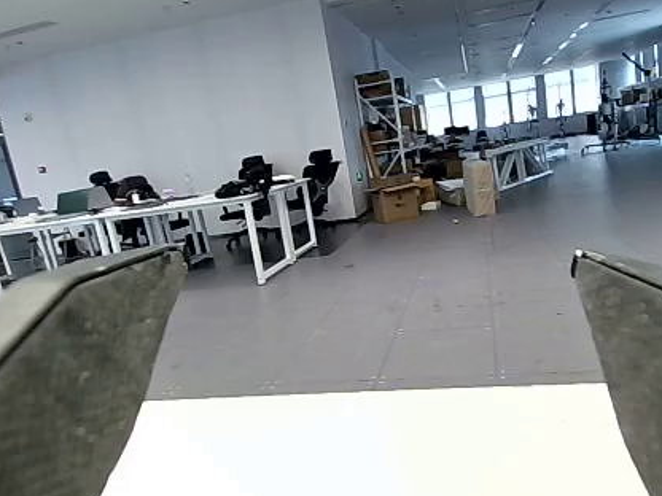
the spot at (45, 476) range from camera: 70 millimeters
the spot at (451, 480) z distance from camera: 339 millimeters
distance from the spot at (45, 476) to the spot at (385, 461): 344 millimeters
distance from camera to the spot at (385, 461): 375 millimeters
